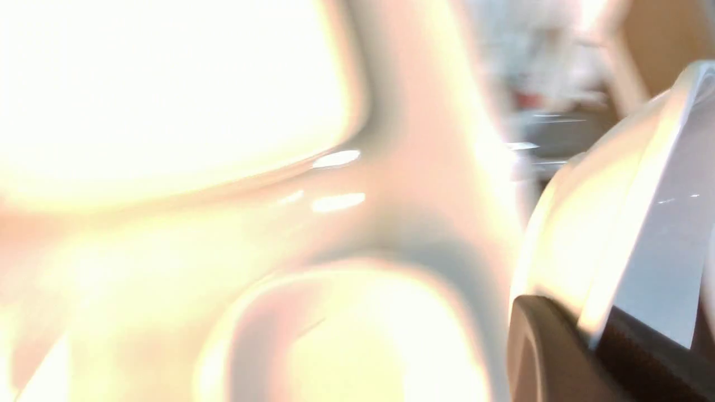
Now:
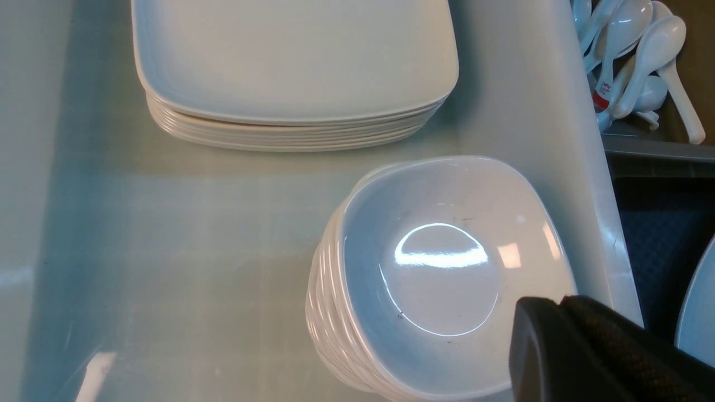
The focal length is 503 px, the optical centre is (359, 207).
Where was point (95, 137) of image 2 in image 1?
out of view
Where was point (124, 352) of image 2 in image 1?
out of view
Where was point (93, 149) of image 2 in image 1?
out of view
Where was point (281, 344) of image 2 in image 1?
out of view
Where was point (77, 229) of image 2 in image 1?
out of view
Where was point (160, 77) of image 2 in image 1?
out of view
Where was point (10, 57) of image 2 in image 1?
out of view
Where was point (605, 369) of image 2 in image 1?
on the gripper
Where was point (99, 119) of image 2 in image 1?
out of view
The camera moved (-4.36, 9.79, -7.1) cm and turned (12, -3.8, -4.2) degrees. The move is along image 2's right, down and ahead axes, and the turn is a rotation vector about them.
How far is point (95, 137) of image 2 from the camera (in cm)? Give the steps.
Same point in image 1: out of view, so can't triangulate
Depth ≈ 40.3 cm
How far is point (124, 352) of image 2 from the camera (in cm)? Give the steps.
Same point in image 1: out of view, so can't triangulate
Depth ≈ 35.6 cm
